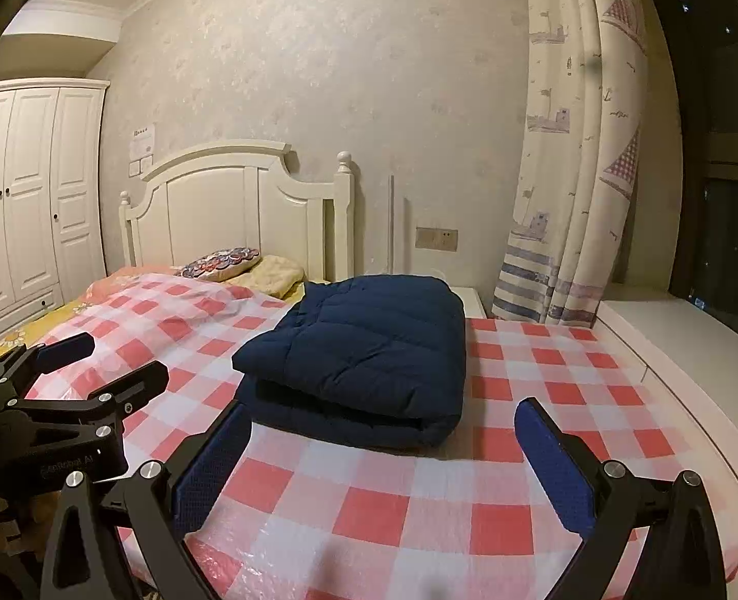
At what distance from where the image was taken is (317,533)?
210 mm

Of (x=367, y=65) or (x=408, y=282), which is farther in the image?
(x=367, y=65)

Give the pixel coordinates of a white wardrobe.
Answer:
(27,196)

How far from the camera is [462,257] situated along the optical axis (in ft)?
4.229

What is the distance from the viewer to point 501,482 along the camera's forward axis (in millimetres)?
252

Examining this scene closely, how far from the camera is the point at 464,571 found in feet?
0.553

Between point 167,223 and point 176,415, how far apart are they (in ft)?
5.130

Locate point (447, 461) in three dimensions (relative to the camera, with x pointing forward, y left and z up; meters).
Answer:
(0.287, -0.079, -0.164)

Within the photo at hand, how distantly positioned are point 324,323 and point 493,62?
132.8 centimetres

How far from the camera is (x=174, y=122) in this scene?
4.465ft

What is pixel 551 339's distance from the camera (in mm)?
537

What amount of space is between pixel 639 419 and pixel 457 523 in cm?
31.1

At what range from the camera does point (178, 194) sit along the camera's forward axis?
141.9 cm

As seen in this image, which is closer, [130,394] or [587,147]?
[130,394]

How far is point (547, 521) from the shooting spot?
0.199 metres

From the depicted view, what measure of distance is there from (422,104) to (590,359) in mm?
1140

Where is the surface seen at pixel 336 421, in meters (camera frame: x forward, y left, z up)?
(0.308, 0.034, -0.124)

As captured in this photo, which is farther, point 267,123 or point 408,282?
point 267,123
